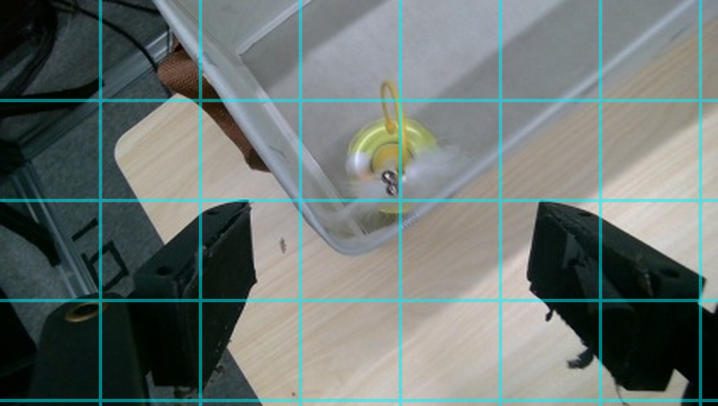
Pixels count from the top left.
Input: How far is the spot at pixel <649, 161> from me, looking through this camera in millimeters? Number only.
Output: 350
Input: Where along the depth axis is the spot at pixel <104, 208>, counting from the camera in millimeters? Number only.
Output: 1110
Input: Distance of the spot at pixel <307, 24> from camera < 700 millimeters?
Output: yes
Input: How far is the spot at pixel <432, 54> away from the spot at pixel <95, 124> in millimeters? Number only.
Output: 1186
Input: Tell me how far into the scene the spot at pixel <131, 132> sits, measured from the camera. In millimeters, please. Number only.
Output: 429
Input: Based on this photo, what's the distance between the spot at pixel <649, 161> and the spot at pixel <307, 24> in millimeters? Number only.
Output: 375
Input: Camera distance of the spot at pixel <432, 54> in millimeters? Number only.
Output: 383
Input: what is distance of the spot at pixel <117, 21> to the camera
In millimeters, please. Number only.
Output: 1177
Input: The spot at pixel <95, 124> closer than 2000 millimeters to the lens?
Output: yes
